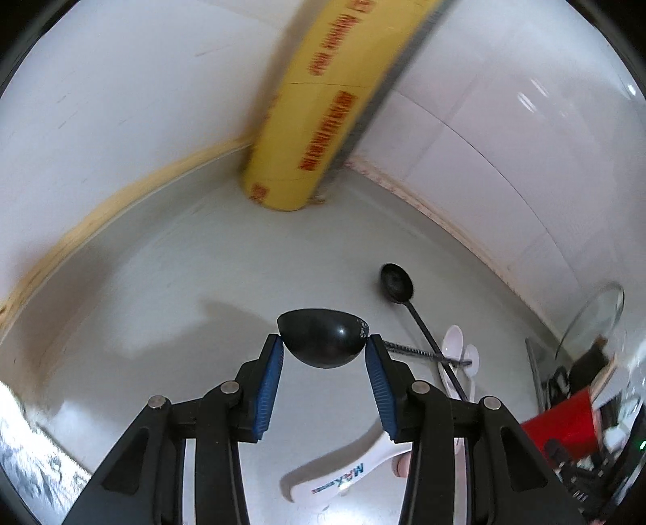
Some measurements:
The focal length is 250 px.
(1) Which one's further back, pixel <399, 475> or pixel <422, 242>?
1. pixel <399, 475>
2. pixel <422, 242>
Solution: 2.
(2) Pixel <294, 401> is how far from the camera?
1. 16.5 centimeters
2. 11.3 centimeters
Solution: 1.
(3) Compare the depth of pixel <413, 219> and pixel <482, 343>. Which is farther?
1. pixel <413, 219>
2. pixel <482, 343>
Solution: 1.
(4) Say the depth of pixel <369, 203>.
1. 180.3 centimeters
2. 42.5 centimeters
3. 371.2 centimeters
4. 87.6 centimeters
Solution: 2.
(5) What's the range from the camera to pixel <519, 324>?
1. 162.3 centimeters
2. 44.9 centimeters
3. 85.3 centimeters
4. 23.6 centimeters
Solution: 2.
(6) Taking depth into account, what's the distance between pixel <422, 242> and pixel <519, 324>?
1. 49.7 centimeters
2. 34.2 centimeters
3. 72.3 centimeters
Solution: 2.
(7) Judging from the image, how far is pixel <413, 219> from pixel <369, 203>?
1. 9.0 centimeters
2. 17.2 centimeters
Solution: 1.
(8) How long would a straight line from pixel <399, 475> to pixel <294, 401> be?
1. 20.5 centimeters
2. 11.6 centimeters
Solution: 2.
